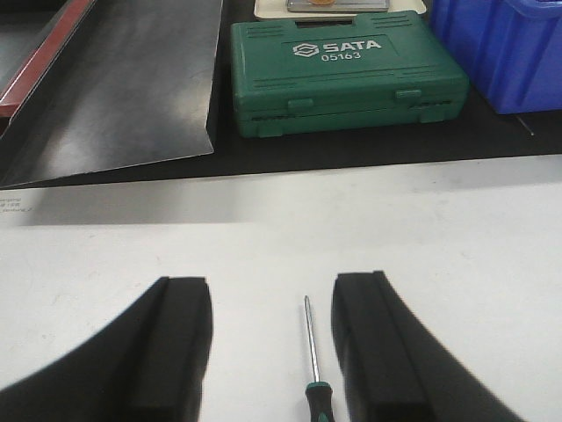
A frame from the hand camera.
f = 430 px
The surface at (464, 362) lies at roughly 446 millimetres from the camera.
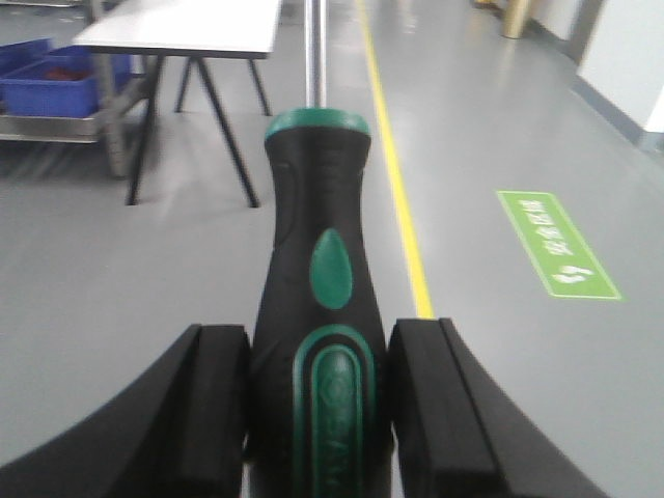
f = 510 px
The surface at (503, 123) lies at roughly 2945 millimetres from the camera.
